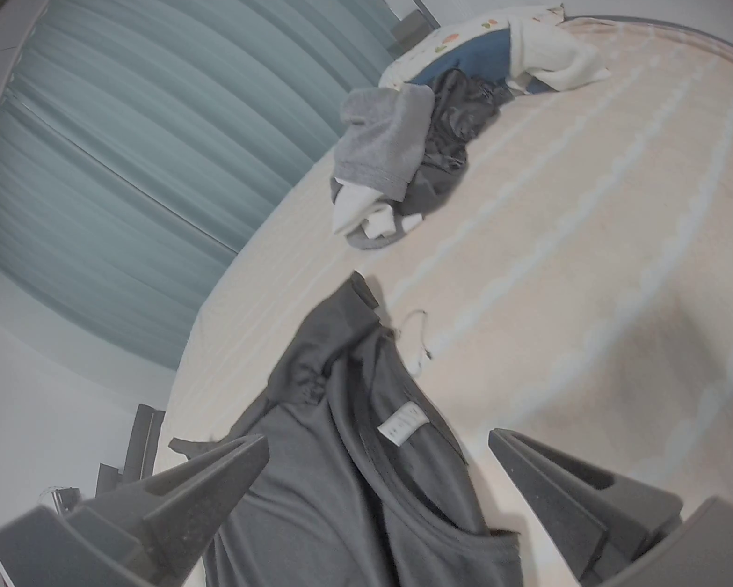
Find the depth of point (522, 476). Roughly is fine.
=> Point (522, 476) sits about 2 inches away.
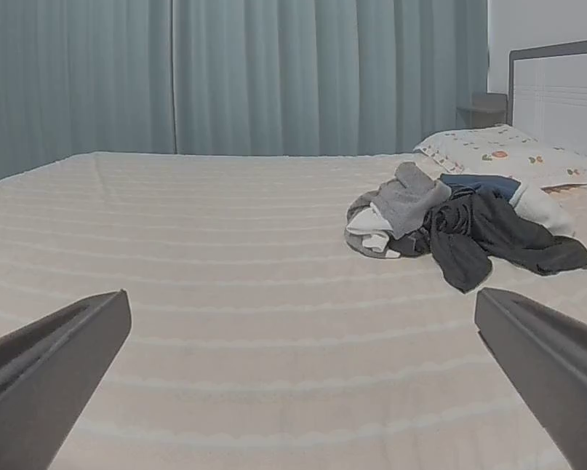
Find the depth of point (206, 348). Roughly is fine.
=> Point (206, 348) sits about 20 inches away.
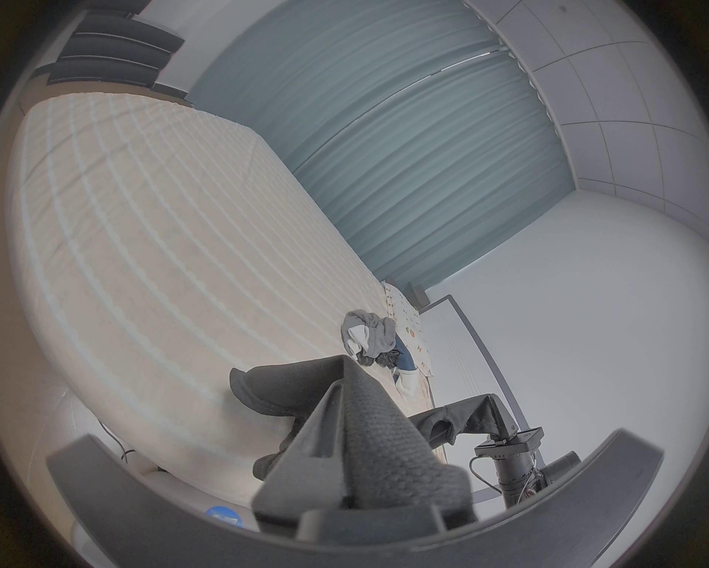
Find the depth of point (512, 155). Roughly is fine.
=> Point (512, 155) sits about 49 inches away.
